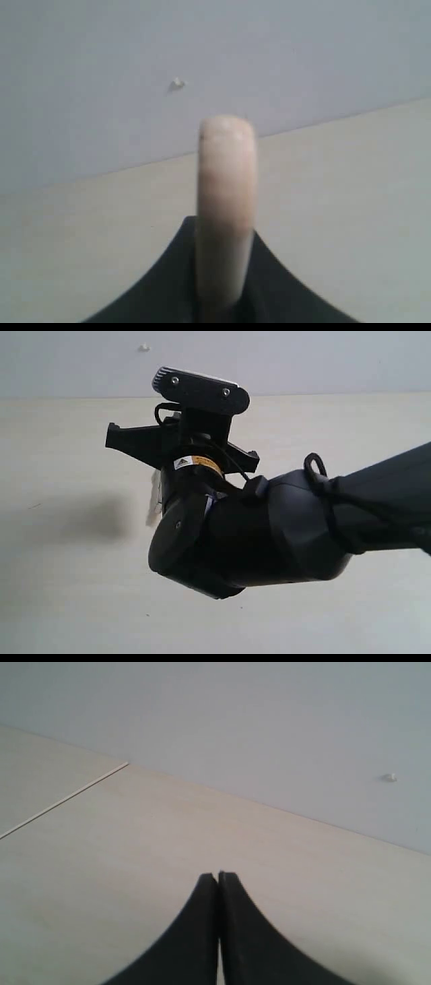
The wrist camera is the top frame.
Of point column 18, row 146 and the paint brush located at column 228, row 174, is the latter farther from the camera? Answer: No
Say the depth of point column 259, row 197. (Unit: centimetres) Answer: 42.2 cm
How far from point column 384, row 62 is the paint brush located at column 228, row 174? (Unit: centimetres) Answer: 46.5 cm
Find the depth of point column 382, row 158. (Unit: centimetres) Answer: 40.9 cm
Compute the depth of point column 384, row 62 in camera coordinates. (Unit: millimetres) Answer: 456 mm
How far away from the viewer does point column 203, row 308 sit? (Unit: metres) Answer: 0.085 m
